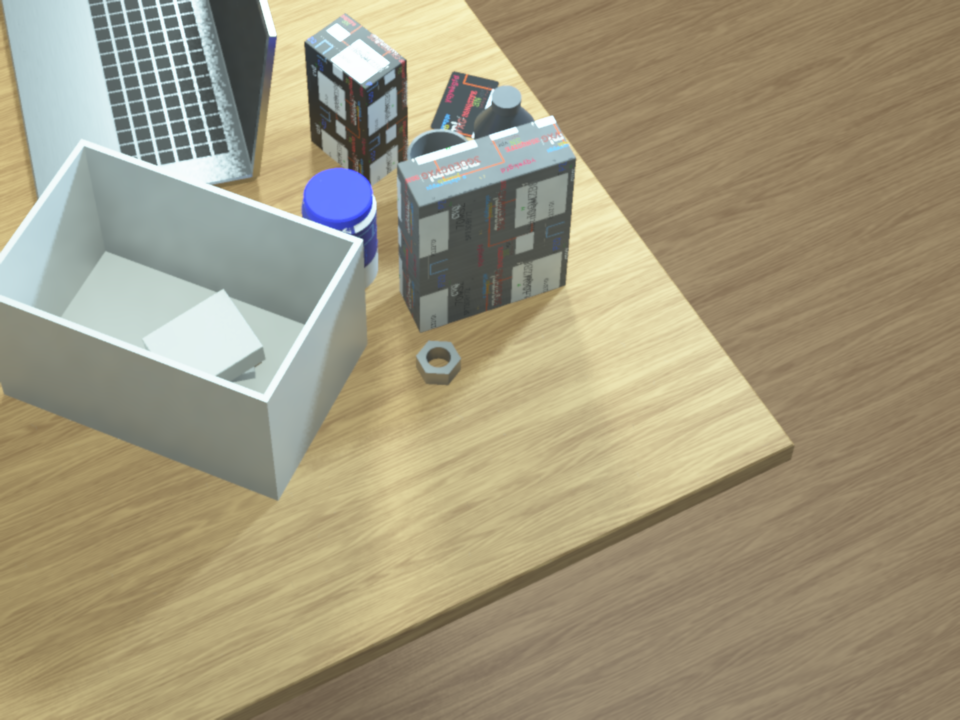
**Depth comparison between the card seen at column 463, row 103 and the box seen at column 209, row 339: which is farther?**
The card

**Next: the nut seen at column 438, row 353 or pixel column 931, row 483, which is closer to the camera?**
The nut seen at column 438, row 353

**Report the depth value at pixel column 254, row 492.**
208 cm

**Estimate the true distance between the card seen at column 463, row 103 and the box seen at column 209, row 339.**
47 cm

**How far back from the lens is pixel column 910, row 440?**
322 cm

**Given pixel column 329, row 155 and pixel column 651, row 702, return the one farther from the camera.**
Pixel column 651, row 702

